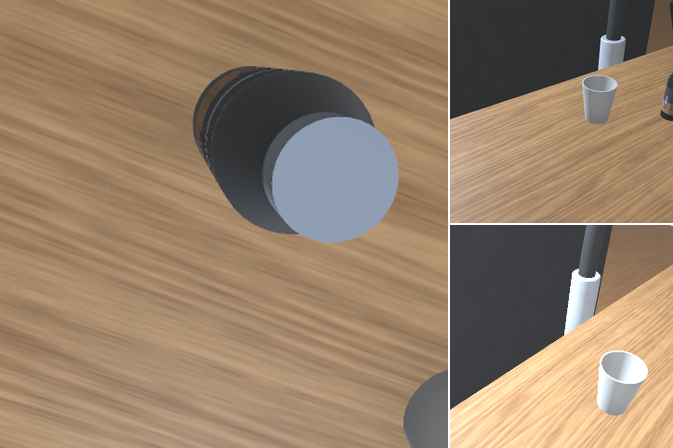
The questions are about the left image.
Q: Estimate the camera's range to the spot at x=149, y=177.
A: 0.293 m
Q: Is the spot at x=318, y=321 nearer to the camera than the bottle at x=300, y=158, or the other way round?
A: the bottle at x=300, y=158
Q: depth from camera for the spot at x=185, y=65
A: 0.284 m
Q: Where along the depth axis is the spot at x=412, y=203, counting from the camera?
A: 0.310 m
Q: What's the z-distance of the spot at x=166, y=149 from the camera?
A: 0.291 m
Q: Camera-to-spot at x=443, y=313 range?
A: 0.325 m
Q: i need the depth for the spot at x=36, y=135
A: 0.283 m
